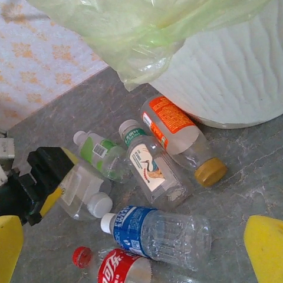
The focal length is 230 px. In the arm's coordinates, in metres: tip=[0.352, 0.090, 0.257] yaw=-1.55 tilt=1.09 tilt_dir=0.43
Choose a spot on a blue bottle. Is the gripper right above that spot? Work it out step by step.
Blue bottle: at (154, 230)
Where the gripper would land: (262, 249)
Error right in the picture ≈ -0.104 m
Error up in the picture ≈ 0.023 m
Picture right, in the arm's axes = (cos(yaw), sin(yaw)) = (cos(-1.55), sin(-1.55)) = (0.021, -1.000)
Picture up, in the arm's axes = (-sin(yaw), cos(yaw)) = (1.000, 0.021)
Move = error right · picture right + error up · picture up = -0.104 · (0.021, -1.000) + 0.023 · (1.000, 0.021) = (0.021, 0.104) m
New position = tip + move = (0.352, 0.090) + (0.021, 0.104) = (0.373, 0.194) m
Distance to move = √(0.021² + 0.104²) = 0.106 m
Lined up (within 0.02 m)? 0.106 ≥ 0.02, so no
